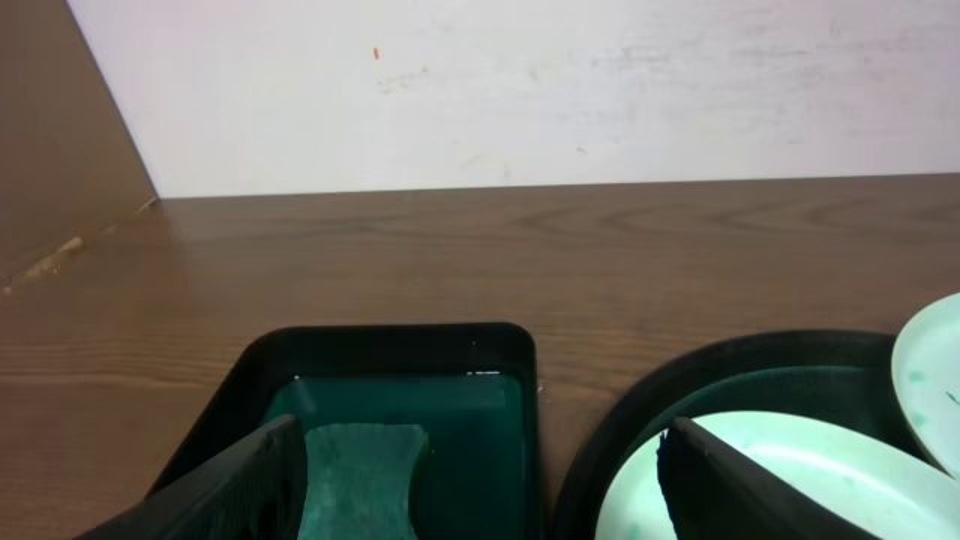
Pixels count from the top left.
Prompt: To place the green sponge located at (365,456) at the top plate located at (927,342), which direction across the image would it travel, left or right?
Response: Right

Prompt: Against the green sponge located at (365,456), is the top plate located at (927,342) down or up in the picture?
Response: Up

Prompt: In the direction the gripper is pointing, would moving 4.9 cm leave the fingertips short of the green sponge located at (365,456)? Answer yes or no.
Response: Yes

